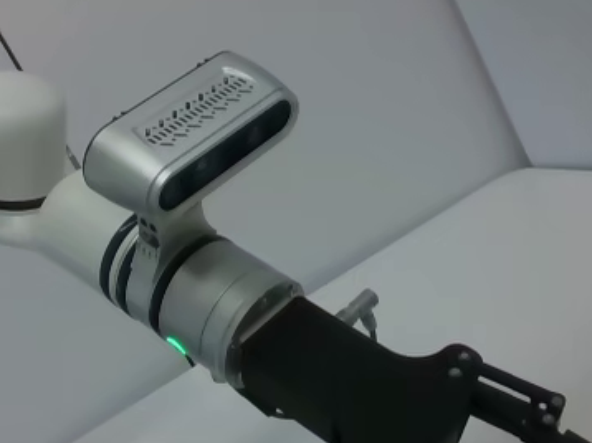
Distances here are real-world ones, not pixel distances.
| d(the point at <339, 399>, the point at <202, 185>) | 0.10 metres |
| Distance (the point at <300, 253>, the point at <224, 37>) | 0.20 metres |
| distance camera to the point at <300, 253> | 0.90 metres |
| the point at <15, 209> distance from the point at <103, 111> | 0.34 metres |
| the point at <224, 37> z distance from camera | 0.85 metres |
